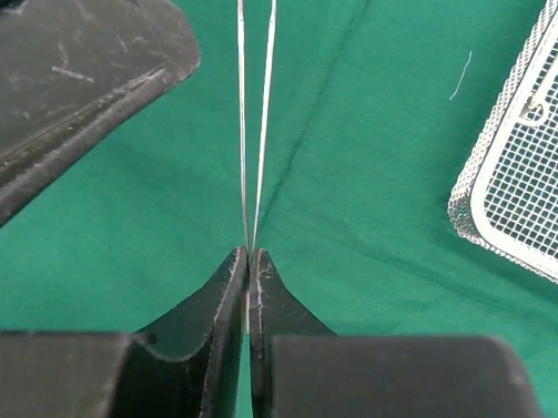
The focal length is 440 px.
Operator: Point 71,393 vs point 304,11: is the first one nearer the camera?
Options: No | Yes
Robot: Yes
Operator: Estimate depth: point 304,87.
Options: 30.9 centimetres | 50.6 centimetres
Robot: 30.9 centimetres
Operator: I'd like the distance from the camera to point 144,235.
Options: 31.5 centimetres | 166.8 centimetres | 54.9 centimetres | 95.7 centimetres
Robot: 31.5 centimetres
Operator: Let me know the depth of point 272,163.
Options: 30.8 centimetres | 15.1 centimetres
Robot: 30.8 centimetres
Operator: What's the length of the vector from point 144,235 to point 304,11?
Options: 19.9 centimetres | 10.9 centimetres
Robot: 19.9 centimetres
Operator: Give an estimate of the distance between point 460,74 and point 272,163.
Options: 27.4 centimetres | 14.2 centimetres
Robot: 14.2 centimetres
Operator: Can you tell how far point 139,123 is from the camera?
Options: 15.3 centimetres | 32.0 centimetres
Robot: 32.0 centimetres
